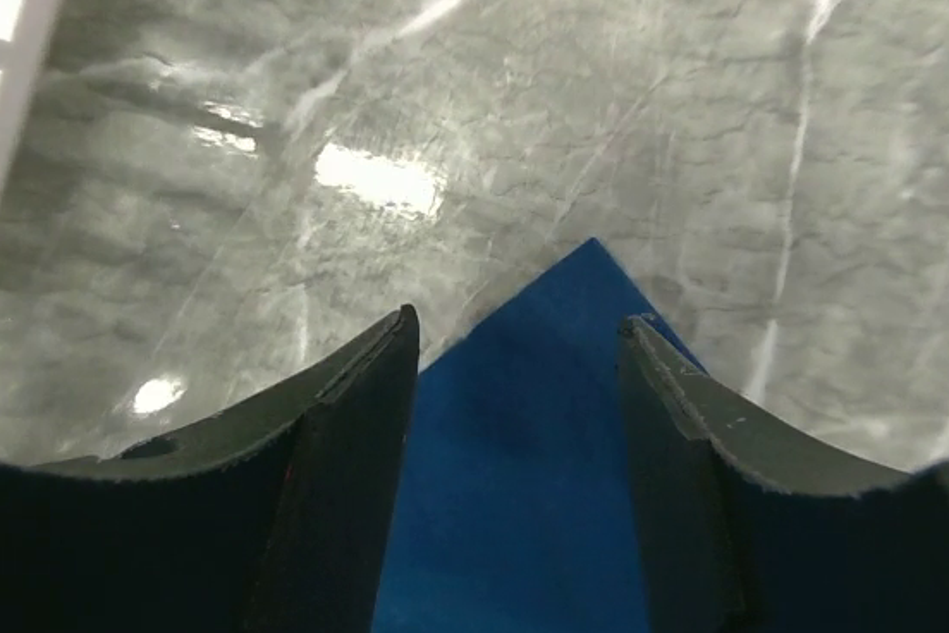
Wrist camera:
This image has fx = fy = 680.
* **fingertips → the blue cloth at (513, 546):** 7.6 cm.
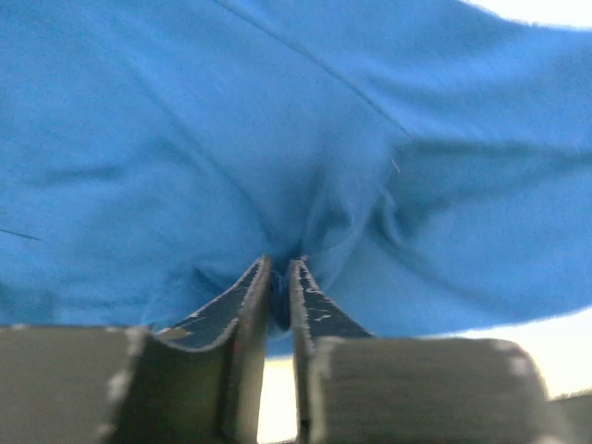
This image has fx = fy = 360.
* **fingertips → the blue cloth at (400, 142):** 10.9 cm.
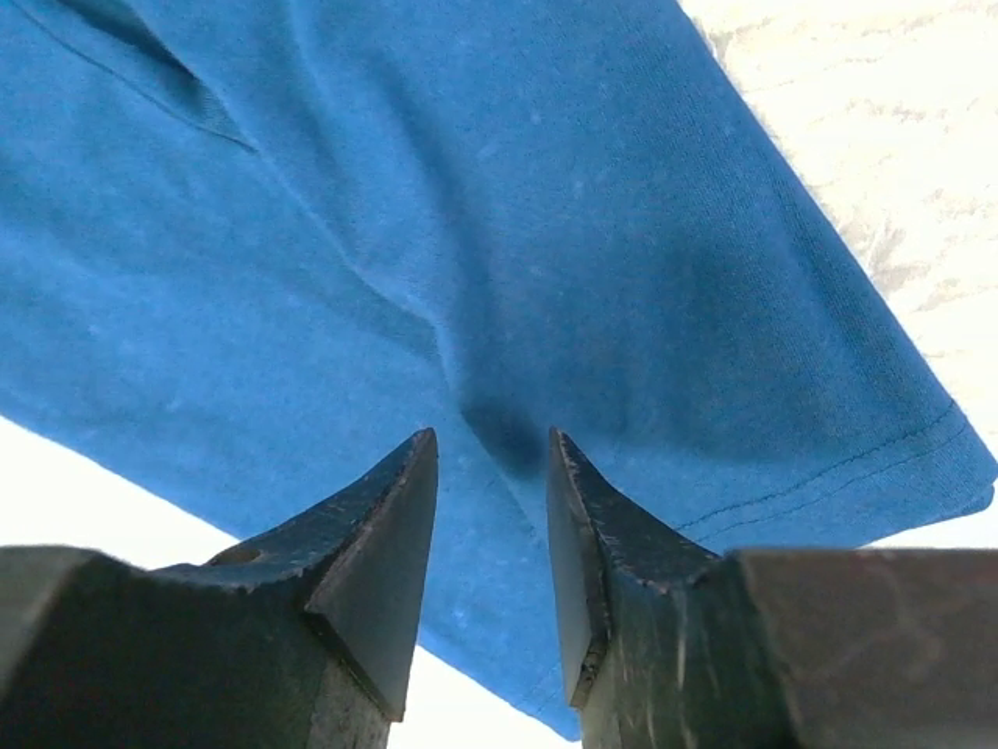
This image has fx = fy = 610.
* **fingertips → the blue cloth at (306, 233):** 6.9 cm.
